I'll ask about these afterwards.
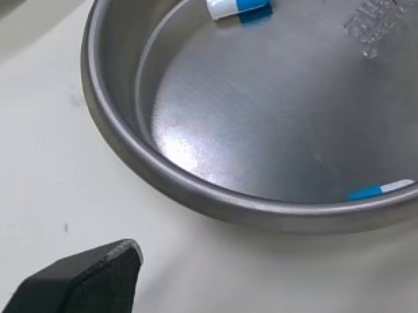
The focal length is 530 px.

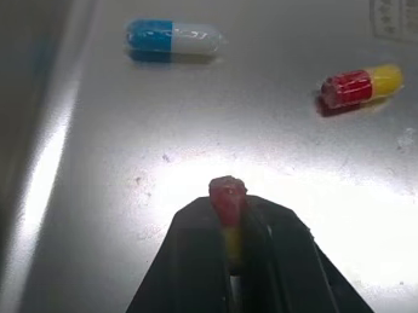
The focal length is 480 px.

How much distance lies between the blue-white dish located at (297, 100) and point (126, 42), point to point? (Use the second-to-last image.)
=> 2.0 inches
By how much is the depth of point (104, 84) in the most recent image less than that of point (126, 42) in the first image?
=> 1.7 inches
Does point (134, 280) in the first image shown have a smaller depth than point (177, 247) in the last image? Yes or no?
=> No
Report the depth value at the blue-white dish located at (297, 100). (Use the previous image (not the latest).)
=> 5.9 inches
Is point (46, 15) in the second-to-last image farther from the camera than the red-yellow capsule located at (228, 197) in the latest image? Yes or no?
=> Yes
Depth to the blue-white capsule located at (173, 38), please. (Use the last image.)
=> 4.4 inches
